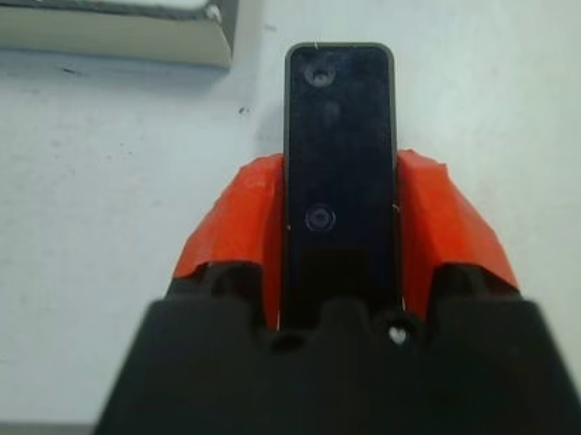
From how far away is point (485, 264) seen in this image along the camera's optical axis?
7.3cm

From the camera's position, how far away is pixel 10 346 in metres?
0.12

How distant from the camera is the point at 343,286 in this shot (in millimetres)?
103

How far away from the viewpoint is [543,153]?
0.12 meters

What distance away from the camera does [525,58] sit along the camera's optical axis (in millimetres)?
126

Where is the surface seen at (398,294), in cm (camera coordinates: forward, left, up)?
(10.2, -2.6, -1.9)

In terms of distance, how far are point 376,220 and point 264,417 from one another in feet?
0.21

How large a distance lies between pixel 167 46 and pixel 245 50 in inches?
0.90

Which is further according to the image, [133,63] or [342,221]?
[133,63]

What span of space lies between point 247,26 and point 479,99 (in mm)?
76

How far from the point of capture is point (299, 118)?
10.9cm

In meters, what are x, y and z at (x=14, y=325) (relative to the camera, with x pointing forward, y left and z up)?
(0.117, 0.070, -0.027)

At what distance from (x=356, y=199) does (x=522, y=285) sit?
0.05 m

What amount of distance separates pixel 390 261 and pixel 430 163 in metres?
0.03

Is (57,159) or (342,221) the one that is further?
(57,159)

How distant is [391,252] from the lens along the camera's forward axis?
0.10 m

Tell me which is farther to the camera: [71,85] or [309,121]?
[71,85]

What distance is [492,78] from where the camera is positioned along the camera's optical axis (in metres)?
0.12

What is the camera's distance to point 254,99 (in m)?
0.13

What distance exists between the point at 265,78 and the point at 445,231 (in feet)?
0.25

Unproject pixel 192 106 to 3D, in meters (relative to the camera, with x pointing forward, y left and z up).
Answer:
(0.127, 0.029, 0.033)
